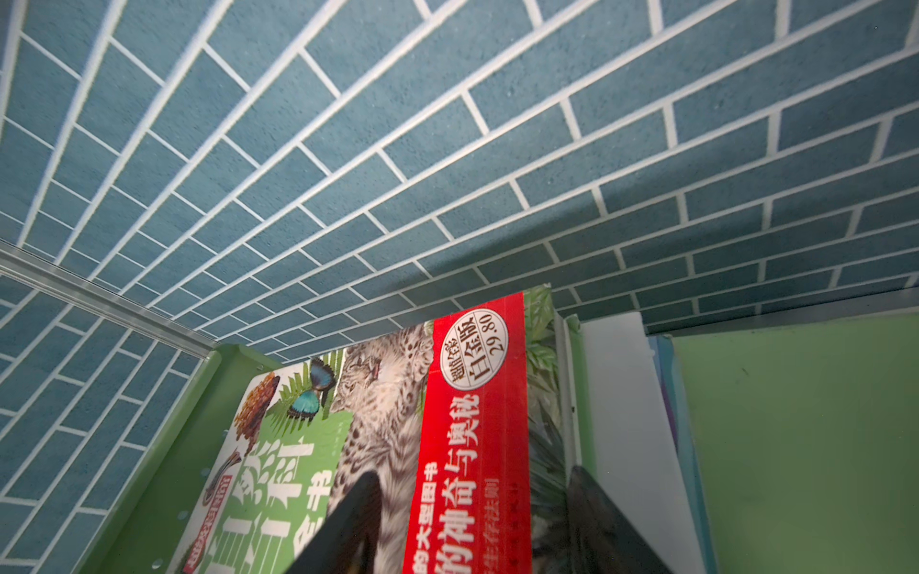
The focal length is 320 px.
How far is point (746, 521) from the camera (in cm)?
12.0
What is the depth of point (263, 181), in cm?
33.5
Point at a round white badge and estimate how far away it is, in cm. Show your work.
Pixel: (474, 349)
Edges: (459, 389), (488, 309)
Apparent size = √((488 - 459)² + (389 - 309)²) = 85 px
True size ≈ 3.5 cm
Depth = focal length · true size / apparent size = 320 · 3.5 / 85 = 13.2 cm
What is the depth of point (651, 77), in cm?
22.7
